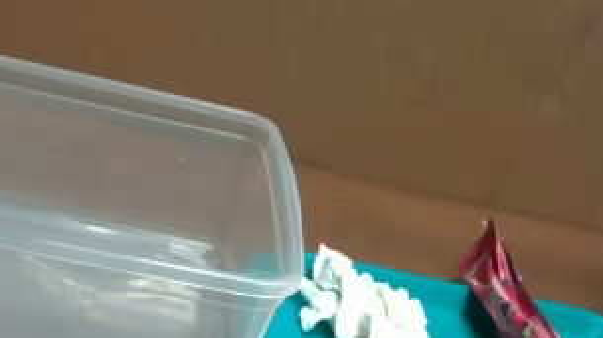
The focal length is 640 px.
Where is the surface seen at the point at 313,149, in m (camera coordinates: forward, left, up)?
(0.636, -0.009, 0.018)

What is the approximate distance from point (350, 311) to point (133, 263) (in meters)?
0.178

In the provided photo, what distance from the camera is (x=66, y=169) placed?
0.401 metres

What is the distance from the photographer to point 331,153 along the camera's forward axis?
64.0cm

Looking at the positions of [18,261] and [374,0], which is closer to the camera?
[18,261]

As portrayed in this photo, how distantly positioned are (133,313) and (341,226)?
304 mm

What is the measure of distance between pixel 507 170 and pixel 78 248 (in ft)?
1.698

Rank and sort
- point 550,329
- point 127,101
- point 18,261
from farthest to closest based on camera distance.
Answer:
point 550,329 > point 127,101 > point 18,261

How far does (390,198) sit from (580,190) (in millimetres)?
198

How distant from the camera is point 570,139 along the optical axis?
65.6cm

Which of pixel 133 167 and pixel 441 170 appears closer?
pixel 133 167

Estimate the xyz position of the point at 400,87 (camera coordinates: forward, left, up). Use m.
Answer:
(0.619, -0.088, 0.074)

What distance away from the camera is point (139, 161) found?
15.87 inches

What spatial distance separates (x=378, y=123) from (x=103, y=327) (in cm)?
41.3

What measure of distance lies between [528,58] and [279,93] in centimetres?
22.4

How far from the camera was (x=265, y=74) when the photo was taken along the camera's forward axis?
60.2 centimetres

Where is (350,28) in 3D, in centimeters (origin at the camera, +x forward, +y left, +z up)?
(59.2, -4.1, 12.3)

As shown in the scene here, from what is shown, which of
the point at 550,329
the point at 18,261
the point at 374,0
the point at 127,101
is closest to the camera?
the point at 18,261

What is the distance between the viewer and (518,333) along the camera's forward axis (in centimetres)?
41.1

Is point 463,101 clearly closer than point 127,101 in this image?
No

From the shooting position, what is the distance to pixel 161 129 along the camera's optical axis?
39.5 cm

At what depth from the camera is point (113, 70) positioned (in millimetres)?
588

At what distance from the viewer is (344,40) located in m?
0.595
